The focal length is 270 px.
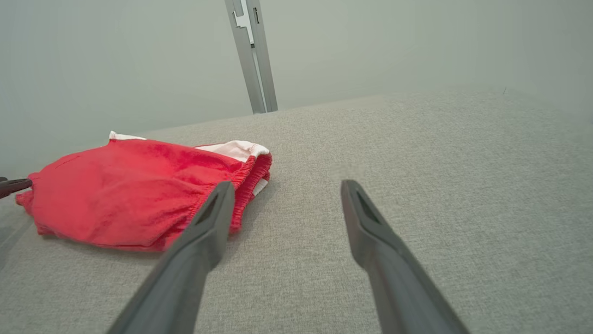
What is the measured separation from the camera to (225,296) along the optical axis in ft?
0.64

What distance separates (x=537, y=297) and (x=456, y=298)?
0.05 metres

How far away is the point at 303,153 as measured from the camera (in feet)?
1.07

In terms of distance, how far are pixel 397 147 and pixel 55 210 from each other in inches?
14.41

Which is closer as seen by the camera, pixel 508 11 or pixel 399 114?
pixel 399 114

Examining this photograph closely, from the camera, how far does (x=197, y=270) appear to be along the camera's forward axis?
7.2 centimetres

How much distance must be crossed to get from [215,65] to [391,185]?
599 mm

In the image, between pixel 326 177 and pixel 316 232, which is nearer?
pixel 316 232

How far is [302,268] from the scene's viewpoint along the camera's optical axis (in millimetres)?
205

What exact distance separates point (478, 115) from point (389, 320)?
0.38 meters

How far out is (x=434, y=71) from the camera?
2.432ft

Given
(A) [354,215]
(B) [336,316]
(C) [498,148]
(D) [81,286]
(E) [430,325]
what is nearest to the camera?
(E) [430,325]

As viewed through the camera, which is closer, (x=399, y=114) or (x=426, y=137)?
(x=426, y=137)

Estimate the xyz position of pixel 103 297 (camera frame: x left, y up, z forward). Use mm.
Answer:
(155, -105, 201)

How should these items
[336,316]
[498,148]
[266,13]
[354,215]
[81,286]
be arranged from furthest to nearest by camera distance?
[266,13]
[498,148]
[81,286]
[336,316]
[354,215]

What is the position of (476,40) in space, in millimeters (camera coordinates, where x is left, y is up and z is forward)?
(-458, 323, 699)

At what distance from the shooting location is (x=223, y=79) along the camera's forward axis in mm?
716

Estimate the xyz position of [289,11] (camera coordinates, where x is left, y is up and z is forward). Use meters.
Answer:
(0.017, 0.373, 0.641)

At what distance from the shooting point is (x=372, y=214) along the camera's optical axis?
0.296ft

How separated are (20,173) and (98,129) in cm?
40.5

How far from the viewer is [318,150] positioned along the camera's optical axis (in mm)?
327

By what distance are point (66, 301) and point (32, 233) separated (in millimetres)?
130

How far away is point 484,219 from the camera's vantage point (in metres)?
0.23
